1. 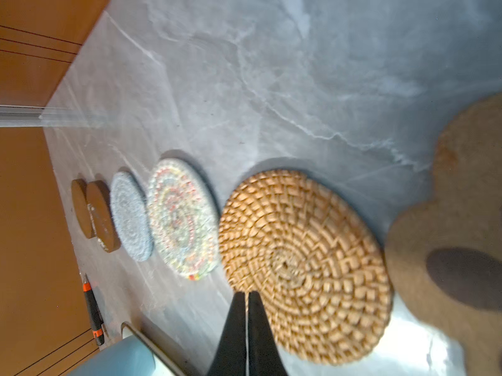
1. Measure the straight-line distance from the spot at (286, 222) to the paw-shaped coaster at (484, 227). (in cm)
Approx. 7.5 centimeters.
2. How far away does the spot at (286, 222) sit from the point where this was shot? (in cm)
Approx. 11.9 centimeters.
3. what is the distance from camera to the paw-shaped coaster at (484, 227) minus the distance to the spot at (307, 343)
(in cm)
Approx. -5.6 centimeters.
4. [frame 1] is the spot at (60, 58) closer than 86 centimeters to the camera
Yep.
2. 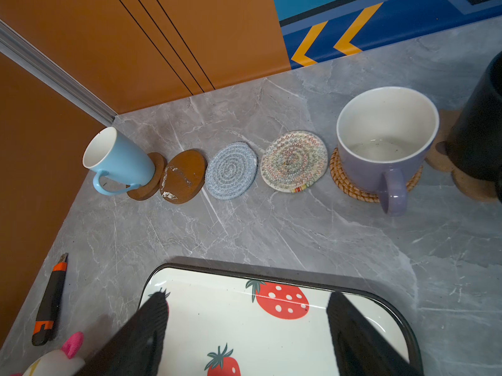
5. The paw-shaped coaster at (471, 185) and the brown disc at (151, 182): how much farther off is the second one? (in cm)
Approx. 21.4 centimeters.
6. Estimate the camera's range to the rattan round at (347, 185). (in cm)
Approx. 28.8 centimeters.
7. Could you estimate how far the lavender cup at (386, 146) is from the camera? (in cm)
Approx. 27.8 centimeters.
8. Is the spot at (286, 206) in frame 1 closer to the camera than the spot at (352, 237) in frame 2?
Yep.
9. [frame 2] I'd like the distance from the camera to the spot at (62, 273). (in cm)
Approx. 45.4 centimeters.
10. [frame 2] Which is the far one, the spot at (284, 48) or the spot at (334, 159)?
The spot at (284, 48).
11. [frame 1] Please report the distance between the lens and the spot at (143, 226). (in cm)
Approx. 24.1 centimeters.
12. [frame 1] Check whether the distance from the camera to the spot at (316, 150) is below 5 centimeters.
Nope.
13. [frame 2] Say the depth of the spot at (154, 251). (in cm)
Approx. 38.3 centimeters.
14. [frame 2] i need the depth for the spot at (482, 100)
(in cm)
Approx. 18.2 centimeters.
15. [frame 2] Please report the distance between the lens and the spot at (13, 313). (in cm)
Approx. 47.5 centimeters.
